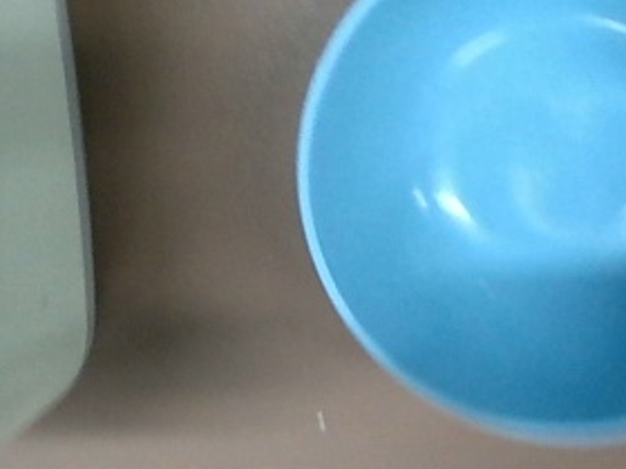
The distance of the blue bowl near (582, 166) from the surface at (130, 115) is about 5.5 inches.
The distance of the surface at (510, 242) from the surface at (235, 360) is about 4.0 inches.
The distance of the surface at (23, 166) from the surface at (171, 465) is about 4.8 inches.
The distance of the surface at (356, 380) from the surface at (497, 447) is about 2.0 inches.
